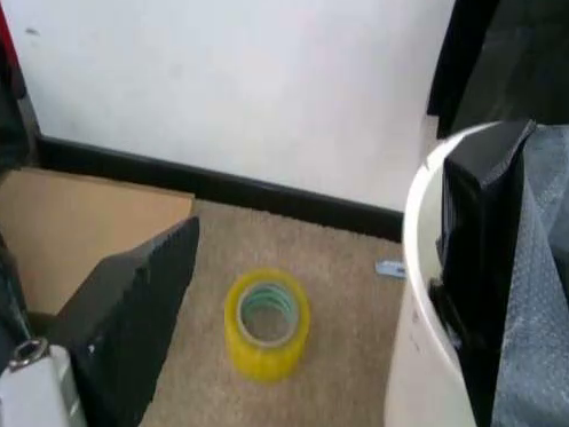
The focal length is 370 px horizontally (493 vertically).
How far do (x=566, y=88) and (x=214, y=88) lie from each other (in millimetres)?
498

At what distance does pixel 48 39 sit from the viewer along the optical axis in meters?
0.583

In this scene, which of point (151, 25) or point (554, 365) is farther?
point (151, 25)

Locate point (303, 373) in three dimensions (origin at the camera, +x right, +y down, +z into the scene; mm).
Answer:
(29, 174, 532)

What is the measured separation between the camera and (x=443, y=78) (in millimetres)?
518

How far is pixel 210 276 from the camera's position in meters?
0.606

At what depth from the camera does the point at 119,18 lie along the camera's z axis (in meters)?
0.551

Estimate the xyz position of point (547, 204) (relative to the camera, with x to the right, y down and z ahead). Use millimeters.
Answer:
(73, -2, 97)

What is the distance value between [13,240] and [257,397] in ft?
1.199

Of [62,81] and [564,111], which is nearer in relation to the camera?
[564,111]

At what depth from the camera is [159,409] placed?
0.483 m

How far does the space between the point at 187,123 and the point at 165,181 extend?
0.104 meters

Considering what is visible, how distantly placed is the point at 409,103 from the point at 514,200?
494 mm

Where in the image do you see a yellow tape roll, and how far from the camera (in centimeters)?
(267, 322), 56.8 centimeters

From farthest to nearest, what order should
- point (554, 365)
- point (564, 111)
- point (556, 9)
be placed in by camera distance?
point (564, 111), point (556, 9), point (554, 365)

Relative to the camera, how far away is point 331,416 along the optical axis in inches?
19.76

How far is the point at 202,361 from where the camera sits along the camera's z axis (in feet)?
1.730

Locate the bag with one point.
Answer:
(545,322)

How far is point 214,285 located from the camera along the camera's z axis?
59.7cm
